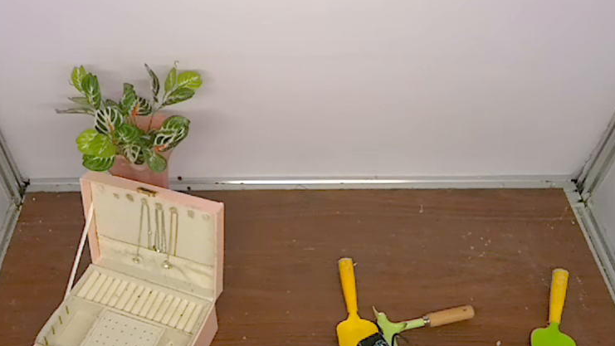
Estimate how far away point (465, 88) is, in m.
1.107
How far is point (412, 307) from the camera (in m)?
1.043
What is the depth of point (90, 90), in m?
0.967
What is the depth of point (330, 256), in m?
1.105
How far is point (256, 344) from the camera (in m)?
0.999
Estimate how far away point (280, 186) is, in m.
1.238
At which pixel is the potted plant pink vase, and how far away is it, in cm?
(131, 138), 90.6 cm
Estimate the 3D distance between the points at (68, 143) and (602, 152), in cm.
99.7
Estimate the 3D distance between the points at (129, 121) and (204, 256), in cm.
27.6
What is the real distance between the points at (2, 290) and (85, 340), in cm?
26.9
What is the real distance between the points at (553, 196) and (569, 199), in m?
0.032
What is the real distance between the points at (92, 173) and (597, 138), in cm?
96.1
